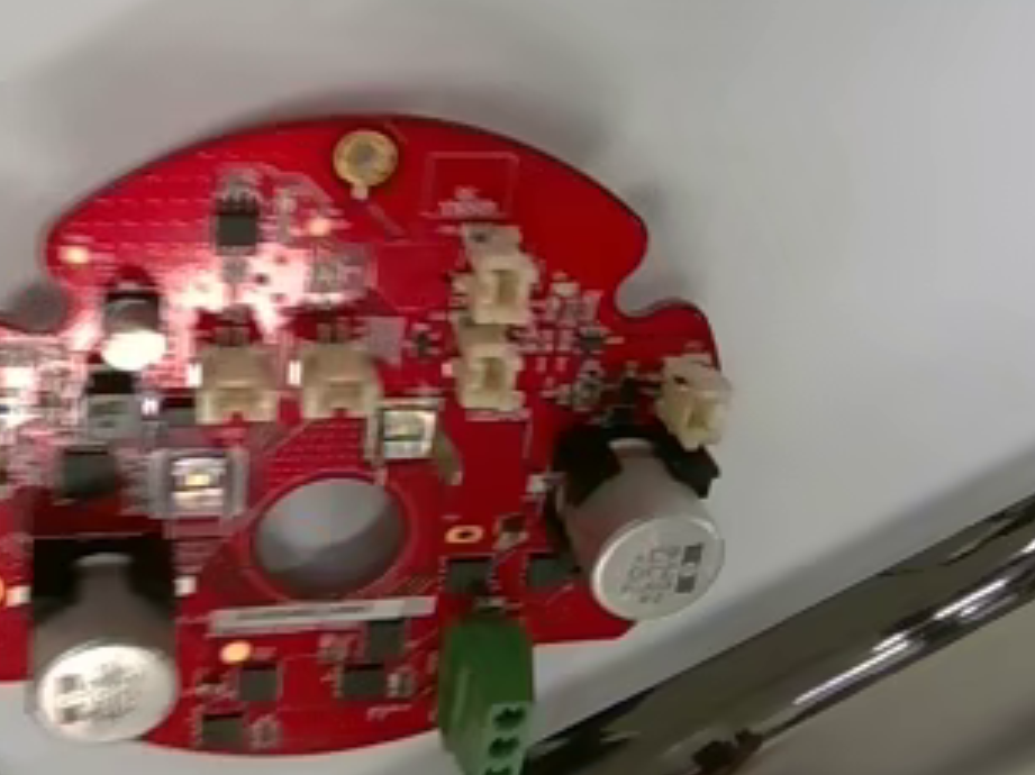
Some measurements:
The silver cylinder @ <112, 658> is fixed in place; which horizontal direction should the round red circuit board @ <436, 321> be shifted to reach it? Answer in JSON. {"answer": "left"}
For moving the silver cylinder @ <112, 658> to the round red circuit board @ <436, 321>, state the direction in the image: up or down. Answer in JSON. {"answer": "up"}
